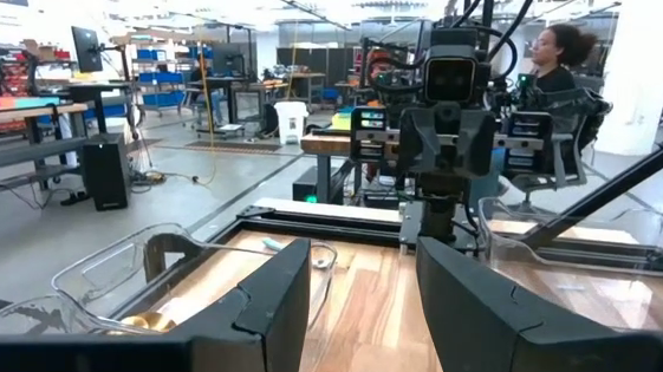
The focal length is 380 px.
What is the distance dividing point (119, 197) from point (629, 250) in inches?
137.85

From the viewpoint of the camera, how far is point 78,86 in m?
3.63

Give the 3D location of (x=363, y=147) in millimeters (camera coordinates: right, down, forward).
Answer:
(34, -41, 409)

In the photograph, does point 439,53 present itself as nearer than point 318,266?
Yes

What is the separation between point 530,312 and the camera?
0.06 m

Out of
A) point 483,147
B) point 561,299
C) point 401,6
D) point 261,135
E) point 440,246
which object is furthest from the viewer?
point 261,135

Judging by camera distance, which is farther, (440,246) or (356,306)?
(356,306)

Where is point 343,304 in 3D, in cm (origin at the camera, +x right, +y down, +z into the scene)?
(1.6, 15.7, 50.8)

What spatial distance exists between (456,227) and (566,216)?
17.2cm

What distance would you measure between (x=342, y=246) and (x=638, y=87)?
4991 mm

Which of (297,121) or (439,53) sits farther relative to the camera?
(297,121)

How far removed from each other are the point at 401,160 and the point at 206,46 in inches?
216.39

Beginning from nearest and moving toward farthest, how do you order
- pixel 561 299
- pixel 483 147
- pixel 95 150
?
pixel 483 147
pixel 561 299
pixel 95 150

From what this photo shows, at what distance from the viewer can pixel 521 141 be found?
1.239ft

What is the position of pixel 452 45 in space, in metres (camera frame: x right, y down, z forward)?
(0.126, -0.147, 0.399)

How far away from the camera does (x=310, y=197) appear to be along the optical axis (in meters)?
2.15

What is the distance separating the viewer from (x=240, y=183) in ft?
12.53

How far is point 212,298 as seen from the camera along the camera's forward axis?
1.691ft

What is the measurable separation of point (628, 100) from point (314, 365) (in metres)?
5.21

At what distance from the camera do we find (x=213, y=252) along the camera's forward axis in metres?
0.63

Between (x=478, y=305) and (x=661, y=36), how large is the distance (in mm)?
5439

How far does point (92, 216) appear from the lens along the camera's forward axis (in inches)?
119.22

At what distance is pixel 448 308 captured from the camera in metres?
0.08
